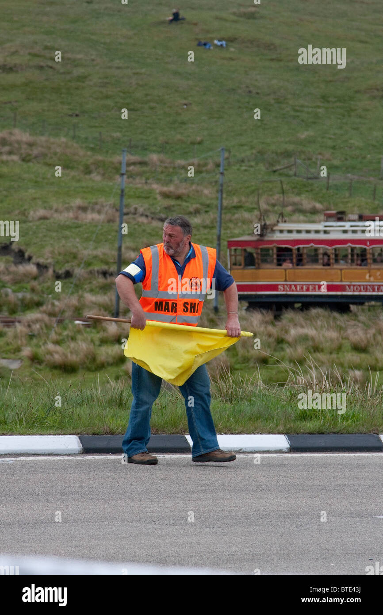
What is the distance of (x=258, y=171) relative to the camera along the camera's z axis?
131 feet

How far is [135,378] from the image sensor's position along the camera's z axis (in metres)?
6.46

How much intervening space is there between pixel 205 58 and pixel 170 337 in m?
63.2

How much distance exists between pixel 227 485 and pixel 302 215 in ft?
92.7

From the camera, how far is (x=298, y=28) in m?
78.4

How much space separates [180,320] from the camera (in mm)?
6422

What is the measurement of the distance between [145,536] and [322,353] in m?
12.5

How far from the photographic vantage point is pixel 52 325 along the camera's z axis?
20.4 metres

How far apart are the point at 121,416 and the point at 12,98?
4899 centimetres

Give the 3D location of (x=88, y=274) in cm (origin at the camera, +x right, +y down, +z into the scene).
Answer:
(-349, -113, 2631)

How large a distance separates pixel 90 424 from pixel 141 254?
6.56ft

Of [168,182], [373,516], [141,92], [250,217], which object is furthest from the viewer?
[141,92]

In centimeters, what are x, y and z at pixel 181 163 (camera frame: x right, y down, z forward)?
(-56, -774, 4159)

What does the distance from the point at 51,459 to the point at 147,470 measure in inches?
34.6

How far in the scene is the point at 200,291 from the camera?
642 cm

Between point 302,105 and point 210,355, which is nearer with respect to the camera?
point 210,355

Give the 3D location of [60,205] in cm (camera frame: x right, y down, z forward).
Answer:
(-568, -443, 3372)

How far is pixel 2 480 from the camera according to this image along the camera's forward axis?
5906mm

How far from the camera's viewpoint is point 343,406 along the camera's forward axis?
8320 millimetres

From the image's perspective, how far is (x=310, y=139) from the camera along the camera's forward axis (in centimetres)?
4769

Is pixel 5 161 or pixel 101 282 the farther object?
pixel 5 161

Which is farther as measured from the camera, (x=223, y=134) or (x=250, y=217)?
(x=223, y=134)

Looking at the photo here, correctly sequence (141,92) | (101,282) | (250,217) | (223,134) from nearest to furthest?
1. (101,282)
2. (250,217)
3. (223,134)
4. (141,92)
